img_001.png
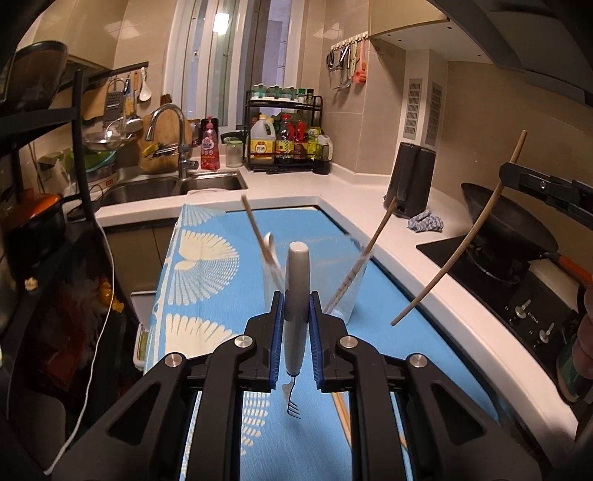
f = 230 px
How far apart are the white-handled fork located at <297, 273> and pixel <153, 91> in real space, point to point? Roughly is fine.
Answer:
129 centimetres
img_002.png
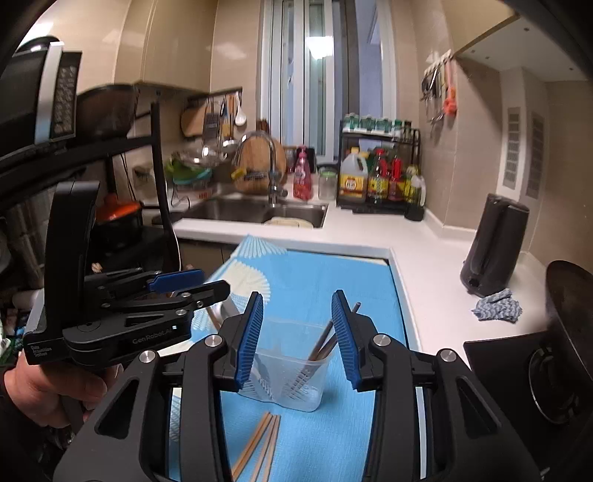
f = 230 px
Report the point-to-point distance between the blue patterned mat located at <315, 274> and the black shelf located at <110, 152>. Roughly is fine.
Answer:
70 centimetres
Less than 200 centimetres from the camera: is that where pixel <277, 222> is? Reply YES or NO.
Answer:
YES
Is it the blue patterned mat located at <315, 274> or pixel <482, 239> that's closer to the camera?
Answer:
Pixel <482, 239>
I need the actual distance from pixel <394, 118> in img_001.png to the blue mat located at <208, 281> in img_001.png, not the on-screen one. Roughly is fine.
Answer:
98 centimetres
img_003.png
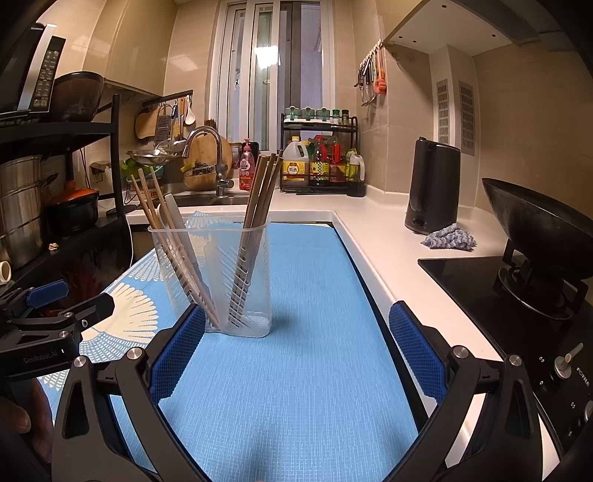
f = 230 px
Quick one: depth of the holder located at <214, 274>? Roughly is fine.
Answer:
25 centimetres
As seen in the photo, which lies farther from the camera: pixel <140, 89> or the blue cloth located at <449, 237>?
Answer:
Pixel <140, 89>
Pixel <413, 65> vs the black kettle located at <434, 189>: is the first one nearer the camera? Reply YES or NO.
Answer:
NO
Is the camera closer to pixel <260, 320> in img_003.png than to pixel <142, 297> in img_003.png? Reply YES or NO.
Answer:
YES
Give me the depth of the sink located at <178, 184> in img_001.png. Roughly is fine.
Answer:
92 centimetres
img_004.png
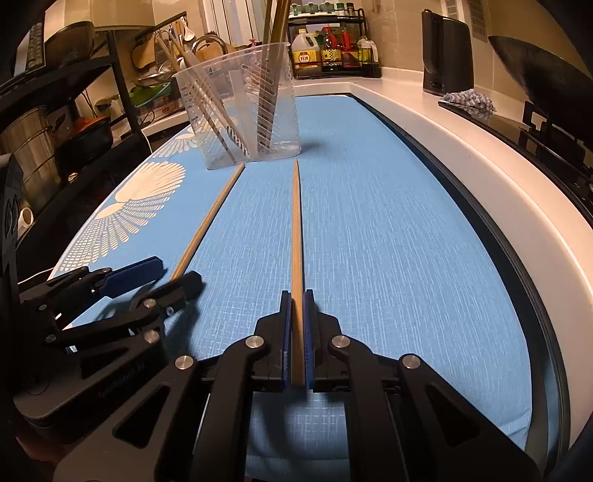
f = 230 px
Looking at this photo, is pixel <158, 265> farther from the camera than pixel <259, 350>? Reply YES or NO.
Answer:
YES
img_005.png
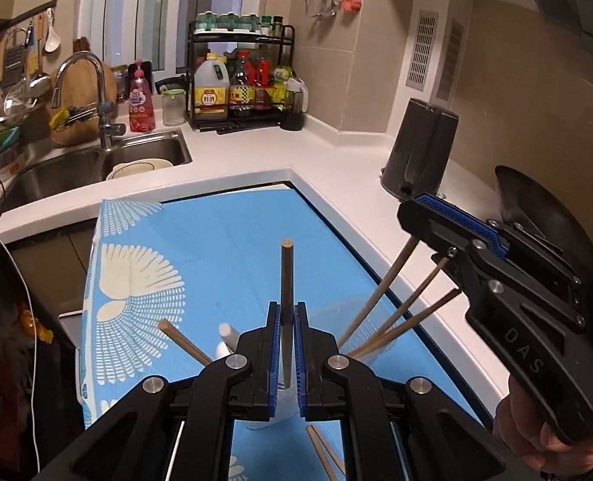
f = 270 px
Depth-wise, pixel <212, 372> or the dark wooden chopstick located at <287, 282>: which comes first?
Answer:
Pixel <212, 372>
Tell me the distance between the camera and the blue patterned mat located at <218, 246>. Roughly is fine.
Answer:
47 centimetres
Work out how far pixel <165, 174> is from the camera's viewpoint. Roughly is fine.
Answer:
57 centimetres
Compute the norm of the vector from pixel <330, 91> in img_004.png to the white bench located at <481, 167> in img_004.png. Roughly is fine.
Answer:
64 centimetres
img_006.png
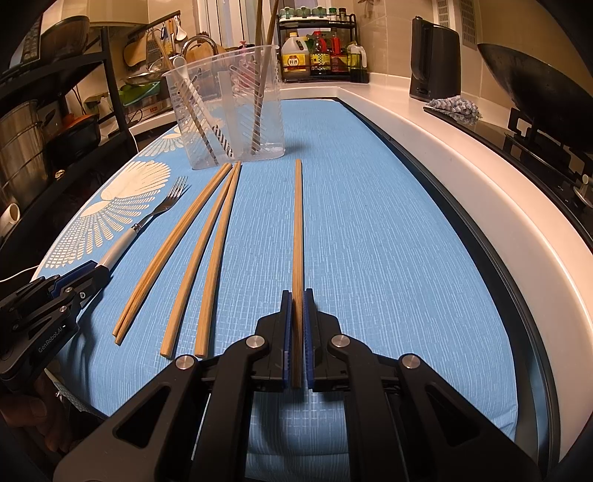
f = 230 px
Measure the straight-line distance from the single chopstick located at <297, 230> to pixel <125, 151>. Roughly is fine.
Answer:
91 centimetres
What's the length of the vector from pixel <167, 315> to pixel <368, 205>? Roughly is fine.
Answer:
18 centimetres
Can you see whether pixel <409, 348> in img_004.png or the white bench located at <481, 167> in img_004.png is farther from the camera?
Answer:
The white bench located at <481, 167> in img_004.png
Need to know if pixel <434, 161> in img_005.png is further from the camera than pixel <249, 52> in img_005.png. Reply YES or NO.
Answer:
NO
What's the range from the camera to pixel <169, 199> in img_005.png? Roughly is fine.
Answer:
55 centimetres
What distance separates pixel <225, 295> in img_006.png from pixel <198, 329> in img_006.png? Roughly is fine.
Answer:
3 centimetres
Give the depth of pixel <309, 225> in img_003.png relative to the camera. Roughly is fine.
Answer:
72 centimetres
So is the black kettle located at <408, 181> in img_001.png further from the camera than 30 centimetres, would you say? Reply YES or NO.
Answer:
YES
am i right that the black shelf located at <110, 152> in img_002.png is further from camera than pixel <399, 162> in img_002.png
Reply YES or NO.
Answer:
NO
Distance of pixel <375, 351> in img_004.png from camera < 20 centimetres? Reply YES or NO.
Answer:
YES
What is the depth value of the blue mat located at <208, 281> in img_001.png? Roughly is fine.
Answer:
43 centimetres
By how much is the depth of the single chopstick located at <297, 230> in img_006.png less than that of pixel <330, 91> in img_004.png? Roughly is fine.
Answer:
44 centimetres
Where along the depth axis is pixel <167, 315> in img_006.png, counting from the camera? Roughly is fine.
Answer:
12 centimetres
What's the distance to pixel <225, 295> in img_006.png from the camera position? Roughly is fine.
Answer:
14 centimetres
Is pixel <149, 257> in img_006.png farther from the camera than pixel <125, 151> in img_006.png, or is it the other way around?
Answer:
Pixel <125, 151> in img_006.png
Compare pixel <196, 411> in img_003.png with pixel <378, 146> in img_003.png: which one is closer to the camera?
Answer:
Pixel <196, 411> in img_003.png
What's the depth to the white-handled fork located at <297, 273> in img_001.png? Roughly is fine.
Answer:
11 centimetres
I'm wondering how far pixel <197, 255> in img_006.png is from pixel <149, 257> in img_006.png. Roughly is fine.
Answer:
5 centimetres
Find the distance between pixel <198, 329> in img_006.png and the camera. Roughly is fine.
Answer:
11 centimetres
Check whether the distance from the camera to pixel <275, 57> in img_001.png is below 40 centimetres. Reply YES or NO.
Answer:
NO
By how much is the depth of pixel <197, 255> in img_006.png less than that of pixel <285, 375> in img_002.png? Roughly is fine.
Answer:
9 centimetres
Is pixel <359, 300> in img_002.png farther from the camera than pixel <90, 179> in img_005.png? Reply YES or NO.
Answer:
NO
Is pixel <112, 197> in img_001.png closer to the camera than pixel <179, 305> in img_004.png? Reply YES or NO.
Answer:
NO
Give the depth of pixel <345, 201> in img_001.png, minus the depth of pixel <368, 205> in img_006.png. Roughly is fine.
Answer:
57 centimetres
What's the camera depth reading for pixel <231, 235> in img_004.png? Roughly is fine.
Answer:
18 centimetres
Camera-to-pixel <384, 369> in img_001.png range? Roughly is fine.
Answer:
6 centimetres
